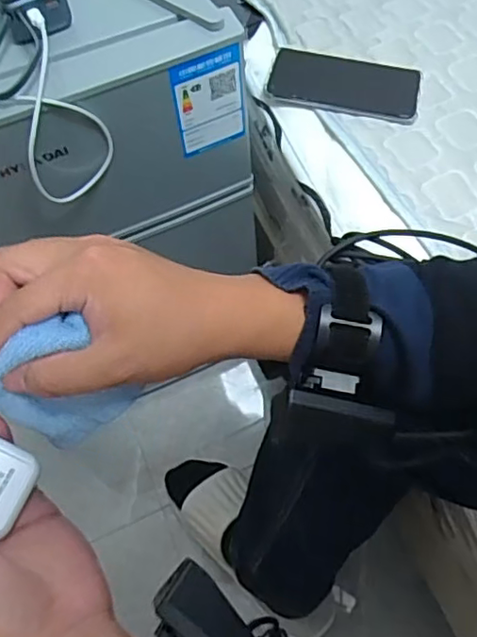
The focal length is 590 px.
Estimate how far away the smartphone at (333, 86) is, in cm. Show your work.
Opposite edges: (269, 73), (418, 97)
Real size across the line of sight ≈ 16.6 cm
Size in pixels = √((418 − 269)² + (97 − 73)²) = 151 px
Depth = focal length × real size / size in pixels = 590 × 16.6 / 151 = 64.9 cm
